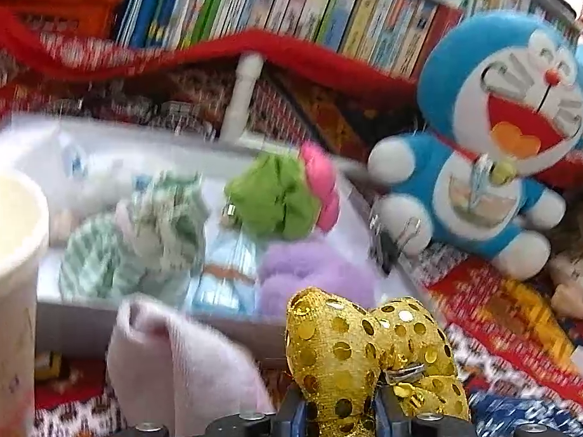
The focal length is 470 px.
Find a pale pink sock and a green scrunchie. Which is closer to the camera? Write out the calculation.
Pale pink sock: at (176, 372), depth ≈ 15.8 cm
Green scrunchie: at (275, 203), depth ≈ 31.6 cm
Depths: 15.8 < 31.6
Closer: pale pink sock
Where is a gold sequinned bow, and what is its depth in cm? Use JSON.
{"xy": [341, 346], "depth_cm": 13.4}
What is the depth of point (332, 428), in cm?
13.1
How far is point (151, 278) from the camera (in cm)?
22.0
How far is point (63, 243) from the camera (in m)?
0.25
